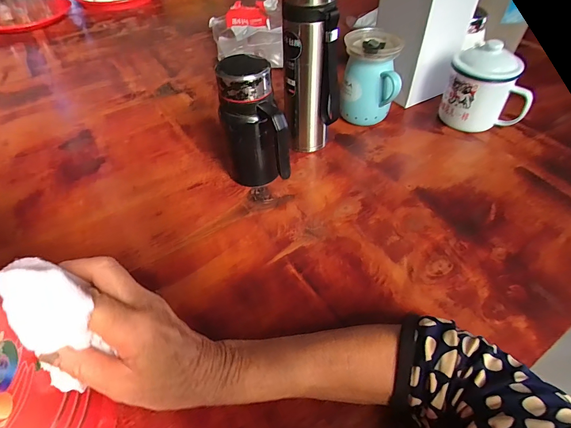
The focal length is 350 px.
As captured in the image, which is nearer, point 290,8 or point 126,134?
point 290,8

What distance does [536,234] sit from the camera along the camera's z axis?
405mm

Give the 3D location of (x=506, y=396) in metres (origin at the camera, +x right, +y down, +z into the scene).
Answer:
(0.143, 0.118, 0.224)

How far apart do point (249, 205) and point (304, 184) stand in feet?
0.269

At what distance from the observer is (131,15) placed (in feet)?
3.240

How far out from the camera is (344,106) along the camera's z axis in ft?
1.821

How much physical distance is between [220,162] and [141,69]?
36.6 centimetres

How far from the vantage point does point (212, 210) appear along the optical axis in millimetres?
452

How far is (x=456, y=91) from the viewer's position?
1.707 ft

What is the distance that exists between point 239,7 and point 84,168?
522 mm

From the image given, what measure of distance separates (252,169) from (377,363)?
293mm

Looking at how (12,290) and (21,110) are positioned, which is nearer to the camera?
(12,290)

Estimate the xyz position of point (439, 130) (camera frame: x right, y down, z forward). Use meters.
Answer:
(0.246, -0.133, 0.553)

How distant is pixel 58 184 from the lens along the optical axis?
0.497 m

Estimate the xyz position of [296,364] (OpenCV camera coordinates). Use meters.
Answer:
(0.008, 0.108, 0.247)

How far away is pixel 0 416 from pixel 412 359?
255 mm

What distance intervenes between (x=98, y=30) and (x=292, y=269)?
0.933 metres

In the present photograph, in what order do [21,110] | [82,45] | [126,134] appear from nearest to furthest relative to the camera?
[126,134] < [21,110] < [82,45]

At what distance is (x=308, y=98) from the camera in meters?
0.478

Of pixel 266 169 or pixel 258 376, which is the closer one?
pixel 258 376

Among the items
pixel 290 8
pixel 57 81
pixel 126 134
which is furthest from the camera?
pixel 57 81

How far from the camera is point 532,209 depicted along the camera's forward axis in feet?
1.422

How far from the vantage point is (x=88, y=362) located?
215 millimetres
